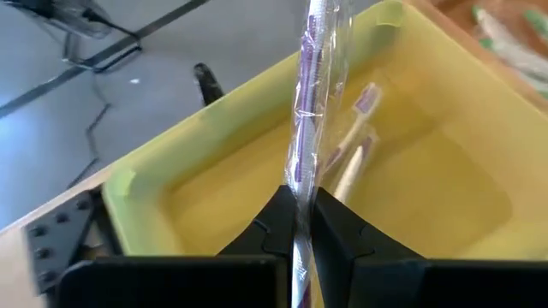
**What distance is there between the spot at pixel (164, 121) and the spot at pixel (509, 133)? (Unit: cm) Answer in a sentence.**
The distance from the spot at pixel (164, 121) to the spot at pixel (509, 133) is 131 centimetres.

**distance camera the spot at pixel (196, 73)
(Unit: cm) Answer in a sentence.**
The distance between the camera and the spot at pixel (196, 73) comes out to 23 centimetres.

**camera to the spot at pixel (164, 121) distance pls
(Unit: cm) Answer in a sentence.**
In camera coordinates, the spot at pixel (164, 121) has a depth of 129 centimetres.

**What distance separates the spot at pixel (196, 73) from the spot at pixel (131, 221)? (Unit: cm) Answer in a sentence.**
The distance from the spot at pixel (196, 73) to the spot at pixel (131, 221) is 13 centimetres.

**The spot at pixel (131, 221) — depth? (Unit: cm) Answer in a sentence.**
From the lens, the spot at pixel (131, 221) is about 20 centimetres away.

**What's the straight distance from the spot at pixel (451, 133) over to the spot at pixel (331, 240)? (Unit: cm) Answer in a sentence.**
The 3D distance between the spot at pixel (451, 133) and the spot at pixel (331, 240) comes to 20 centimetres.

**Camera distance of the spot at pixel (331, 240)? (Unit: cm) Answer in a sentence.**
Measured from the camera, the spot at pixel (331, 240) is 7 centimetres away.

